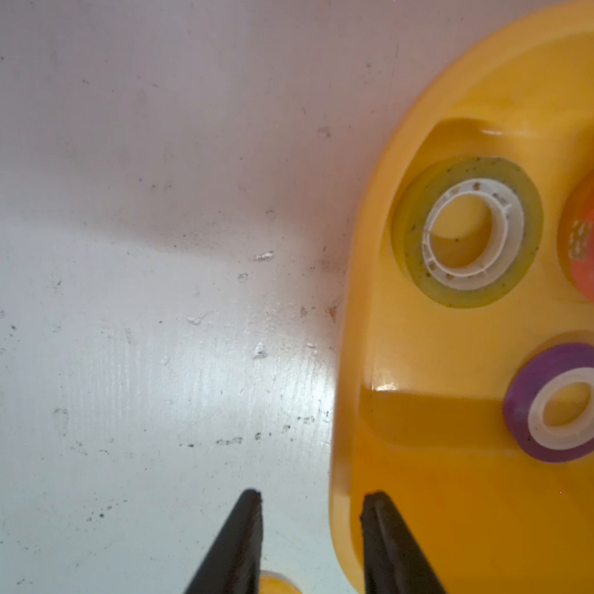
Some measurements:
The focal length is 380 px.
Which sits closer to the frame's left border: the yellow-green roll seen at (465, 263) or the slim purple roll seen at (575, 354)?
The yellow-green roll.
Which edge should a side-to-side scan start from, right or left, if the slim purple roll seen at (575, 354) is meant to come ahead of the yellow-green roll seen at (465, 263)?
Right.
Scanning this photo from top to bottom, which of the slim purple roll seen at (575, 354) or the yellow-green roll seen at (465, 263) do you reach last?
The slim purple roll.
